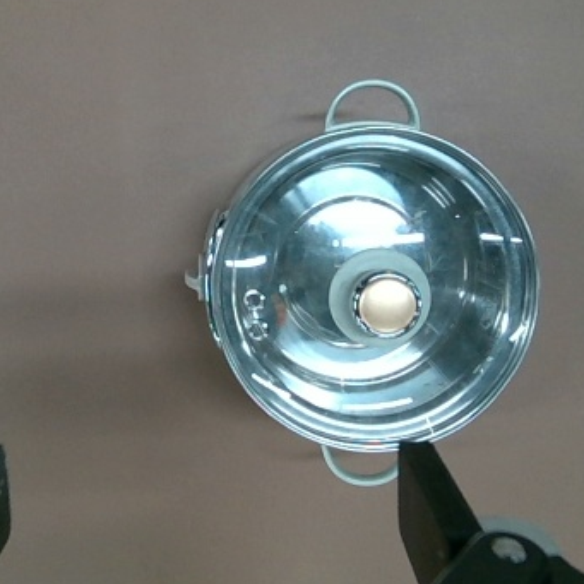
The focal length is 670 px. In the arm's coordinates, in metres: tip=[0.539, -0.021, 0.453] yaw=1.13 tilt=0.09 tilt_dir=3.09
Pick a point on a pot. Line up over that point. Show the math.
Pot: pixel (381, 298)
Where the gripper would land: (245, 278)
Gap right in the image ≈ 0.091 m
Gap up in the image ≈ -0.006 m
Image right, in the arm's axes = (cos(yaw), sin(yaw)) = (cos(1.13), sin(1.13)) = (0.427, 0.904)
Image up, in the arm's axes = (-sin(yaw), cos(yaw)) = (-0.904, 0.427)
Move = gap right * image right + gap up * image up = 0.091 * (0.427, 0.904) + (-0.006) * (-0.904, 0.427) = (0.044, 0.080) m
Goal = tip + move = (0.539, -0.021) + (0.044, 0.080) = (0.583, 0.059) m
Length of the move = sqrt(0.044^2 + 0.080^2) = 0.091 m
Lined up already (within 0.02 m)? 0.091 >= 0.02, so no
